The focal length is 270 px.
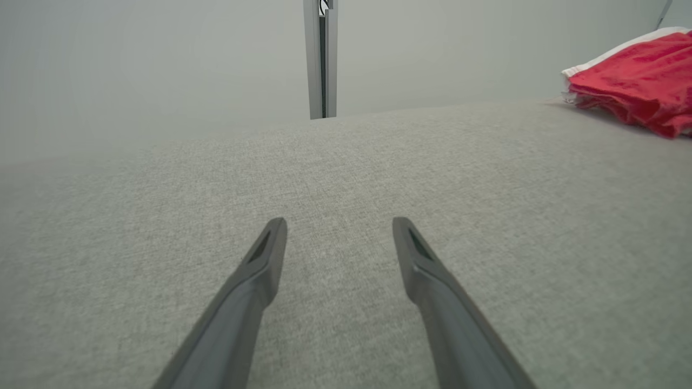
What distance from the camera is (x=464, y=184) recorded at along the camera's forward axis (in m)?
0.174

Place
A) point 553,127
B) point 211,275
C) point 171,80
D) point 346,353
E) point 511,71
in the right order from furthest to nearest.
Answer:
point 511,71 > point 171,80 > point 553,127 > point 211,275 > point 346,353

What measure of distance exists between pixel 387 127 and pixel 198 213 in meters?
0.189

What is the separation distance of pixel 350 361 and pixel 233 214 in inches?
3.95

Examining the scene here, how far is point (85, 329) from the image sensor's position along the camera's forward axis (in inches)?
3.77

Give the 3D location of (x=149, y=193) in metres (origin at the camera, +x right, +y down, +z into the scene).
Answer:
(-0.127, -0.009, 0.168)

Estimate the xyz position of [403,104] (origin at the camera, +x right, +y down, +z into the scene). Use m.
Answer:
(0.141, -0.260, 0.670)

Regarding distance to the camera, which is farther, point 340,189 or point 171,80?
point 171,80

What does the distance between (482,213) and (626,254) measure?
71mm

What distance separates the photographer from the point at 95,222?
0.144 meters

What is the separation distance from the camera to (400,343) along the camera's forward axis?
95mm

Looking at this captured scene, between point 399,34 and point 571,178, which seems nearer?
point 571,178

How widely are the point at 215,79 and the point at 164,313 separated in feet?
1.786

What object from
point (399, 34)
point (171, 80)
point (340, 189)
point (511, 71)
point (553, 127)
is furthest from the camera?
point (511, 71)

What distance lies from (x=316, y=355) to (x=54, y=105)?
67.0 cm

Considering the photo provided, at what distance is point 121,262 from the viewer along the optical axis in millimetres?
121

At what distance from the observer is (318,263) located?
12.2 centimetres

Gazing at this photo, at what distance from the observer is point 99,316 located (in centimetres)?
10.0

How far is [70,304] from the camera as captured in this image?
0.340 ft

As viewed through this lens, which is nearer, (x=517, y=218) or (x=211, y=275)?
(x=211, y=275)

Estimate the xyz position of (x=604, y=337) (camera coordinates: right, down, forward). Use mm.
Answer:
(98, 50, 97)

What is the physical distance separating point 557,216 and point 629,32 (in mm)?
1115

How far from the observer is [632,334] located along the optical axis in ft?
0.320
